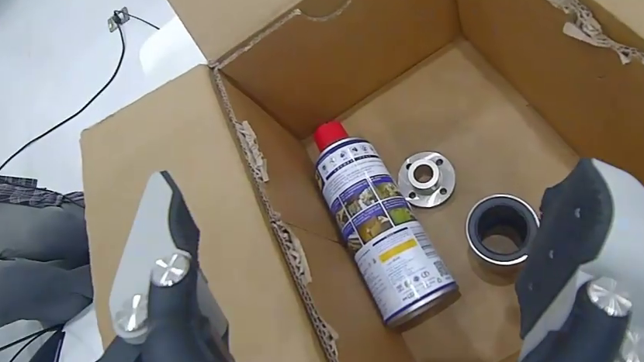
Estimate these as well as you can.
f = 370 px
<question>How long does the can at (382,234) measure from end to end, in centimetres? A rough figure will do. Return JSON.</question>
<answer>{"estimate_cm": 20}</answer>
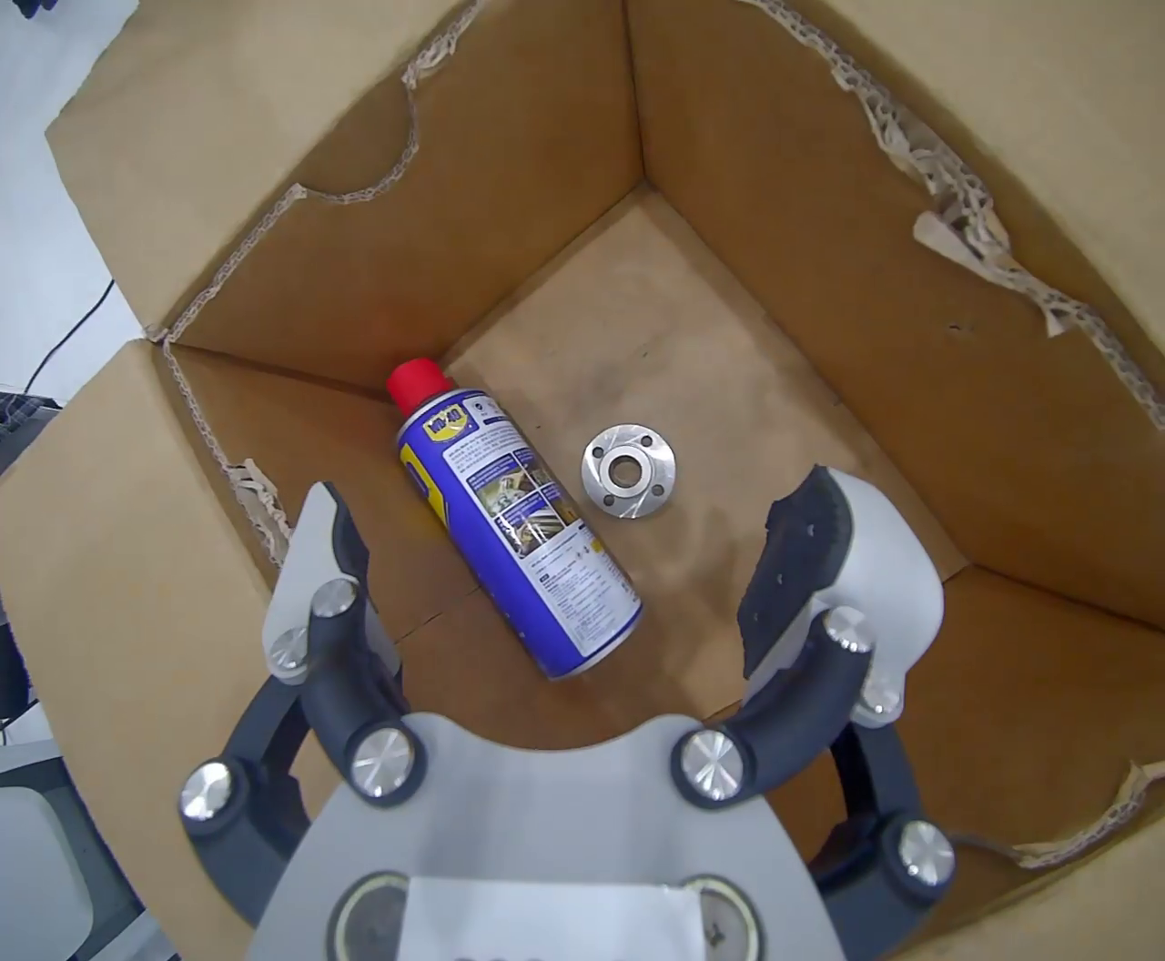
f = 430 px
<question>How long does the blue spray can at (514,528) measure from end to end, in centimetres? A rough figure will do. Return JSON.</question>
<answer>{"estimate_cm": 19}</answer>
